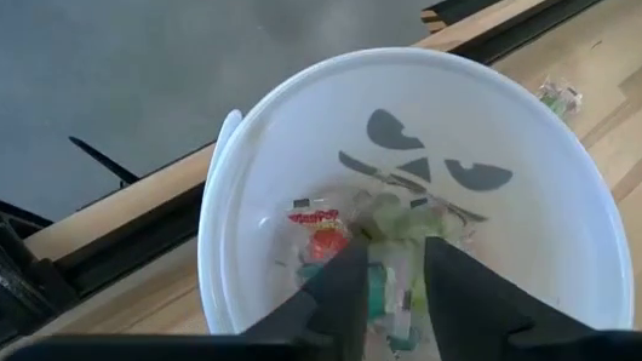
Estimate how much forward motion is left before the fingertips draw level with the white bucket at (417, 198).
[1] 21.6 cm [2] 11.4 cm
[2]
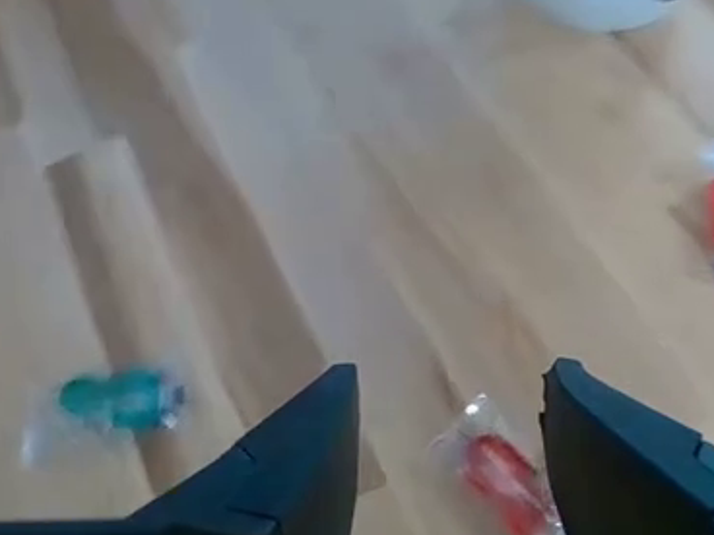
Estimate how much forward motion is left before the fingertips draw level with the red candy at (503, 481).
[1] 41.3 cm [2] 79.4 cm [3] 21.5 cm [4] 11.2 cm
[4]
